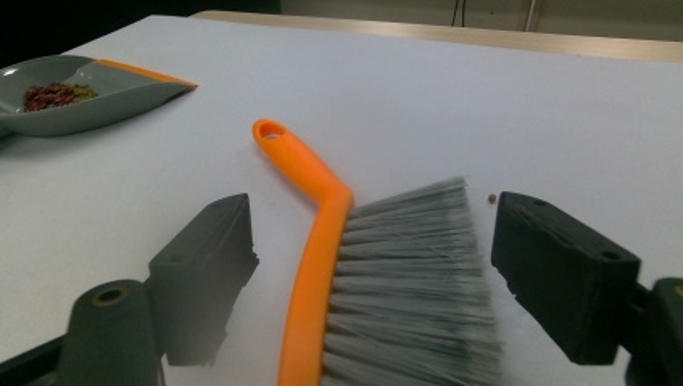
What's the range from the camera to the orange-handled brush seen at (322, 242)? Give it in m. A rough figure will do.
0.17 m.
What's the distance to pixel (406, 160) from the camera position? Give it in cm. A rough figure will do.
22 cm.
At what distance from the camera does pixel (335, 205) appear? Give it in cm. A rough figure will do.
19 cm.
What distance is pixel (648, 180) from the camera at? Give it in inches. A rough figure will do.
7 in.
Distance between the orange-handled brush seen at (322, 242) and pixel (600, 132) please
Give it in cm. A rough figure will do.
19 cm.
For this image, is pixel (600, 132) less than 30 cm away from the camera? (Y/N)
Y.
